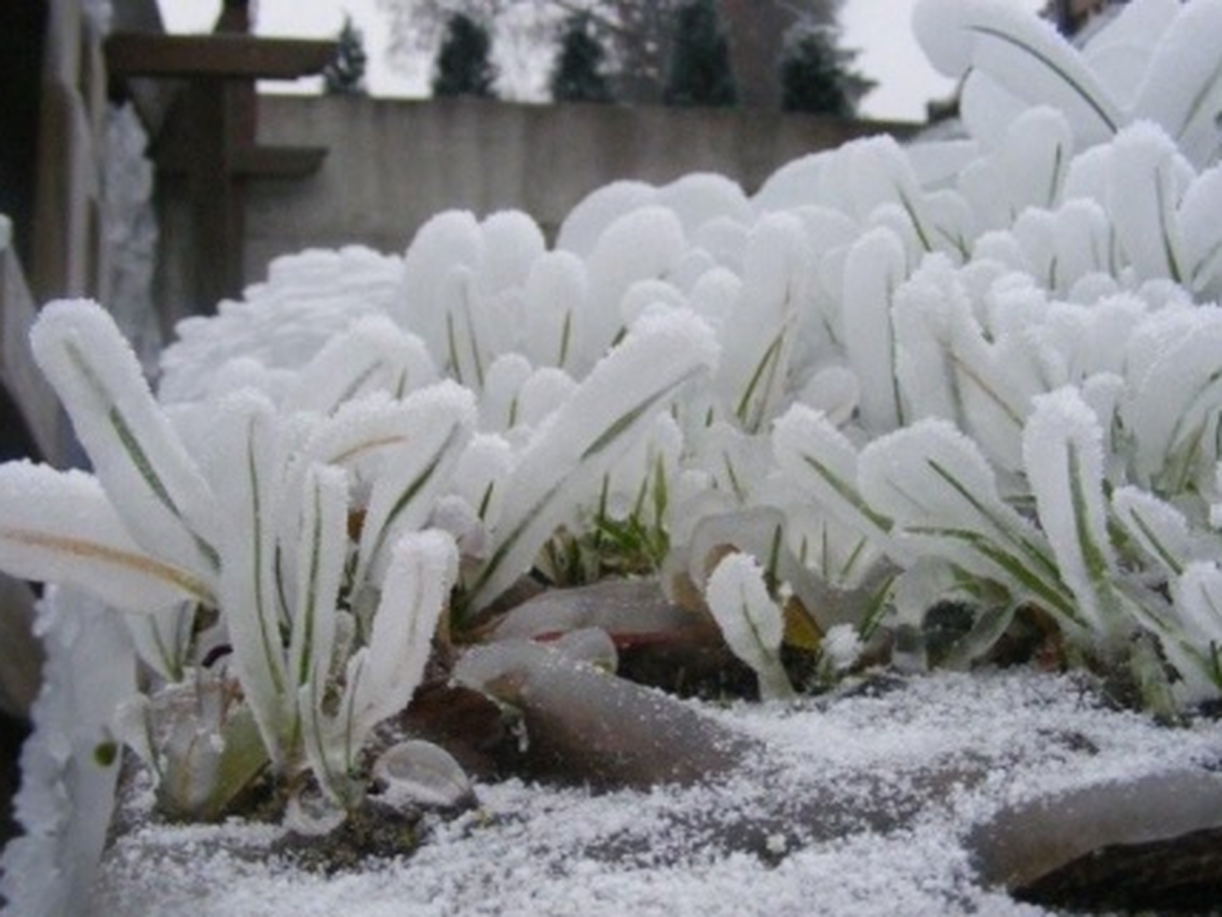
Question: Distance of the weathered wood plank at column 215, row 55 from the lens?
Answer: 3.57 meters

